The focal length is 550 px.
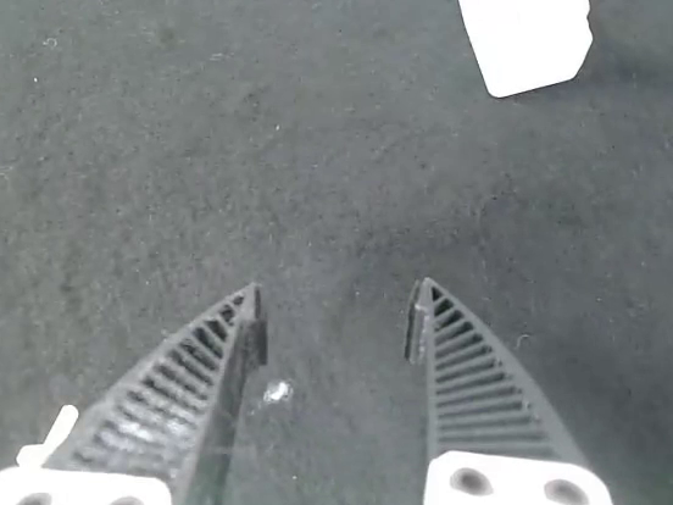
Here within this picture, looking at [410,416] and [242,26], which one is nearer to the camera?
[410,416]

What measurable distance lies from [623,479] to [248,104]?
0.534 feet

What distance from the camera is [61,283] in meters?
0.192

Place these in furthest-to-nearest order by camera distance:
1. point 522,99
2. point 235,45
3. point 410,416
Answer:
point 235,45 > point 522,99 > point 410,416

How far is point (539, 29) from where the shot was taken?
16.7 centimetres

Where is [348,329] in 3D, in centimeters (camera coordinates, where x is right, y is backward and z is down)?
(0.4, -17.1, 2.4)

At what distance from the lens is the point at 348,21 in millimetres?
201

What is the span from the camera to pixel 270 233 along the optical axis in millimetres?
184

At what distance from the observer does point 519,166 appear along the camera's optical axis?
0.578ft

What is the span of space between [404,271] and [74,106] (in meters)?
0.143

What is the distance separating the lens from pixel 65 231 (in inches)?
7.77

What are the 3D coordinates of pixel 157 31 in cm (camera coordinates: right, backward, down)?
(-7.1, -21.4, -8.8)

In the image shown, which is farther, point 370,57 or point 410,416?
point 370,57

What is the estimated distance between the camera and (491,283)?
168mm

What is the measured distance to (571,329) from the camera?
16.1cm

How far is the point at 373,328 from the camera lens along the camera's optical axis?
0.557ft

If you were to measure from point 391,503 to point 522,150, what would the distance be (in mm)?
112

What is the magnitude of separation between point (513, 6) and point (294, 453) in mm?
148

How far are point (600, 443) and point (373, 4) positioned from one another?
160 millimetres

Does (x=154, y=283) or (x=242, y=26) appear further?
(x=242, y=26)

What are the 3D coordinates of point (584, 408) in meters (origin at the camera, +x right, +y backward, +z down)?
(0.067, -0.155, 0.042)

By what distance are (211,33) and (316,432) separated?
150mm

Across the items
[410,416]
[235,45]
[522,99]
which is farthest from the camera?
[235,45]
